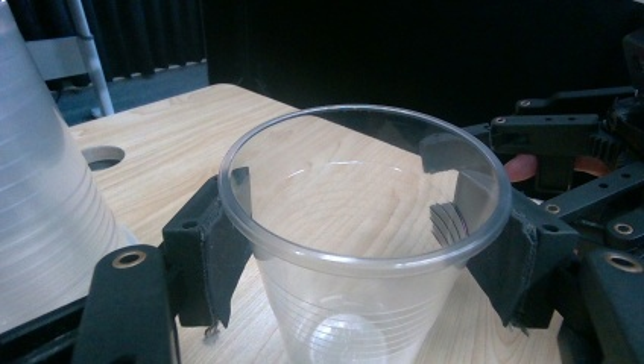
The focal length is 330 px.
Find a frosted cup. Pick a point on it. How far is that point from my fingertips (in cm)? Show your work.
Where the fingertips would meet: pixel (350, 204), depth ≈ 11.4 cm
Frosted cup: pixel (365, 190), depth ≈ 13.5 cm
Ahead = object depth − fingertip depth = 13.5 − 11.4 = 2.1 cm
Right of the fingertips ≈ 0.8 cm
Down from the fingertips ≈ -0.4 cm
Distance = √(ahead² + right² + down²) = √(2.1² + 0.8² + (-0.4)²) = 2.3 cm
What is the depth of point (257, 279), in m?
0.234
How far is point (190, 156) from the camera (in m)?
0.355
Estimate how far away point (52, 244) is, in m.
0.090
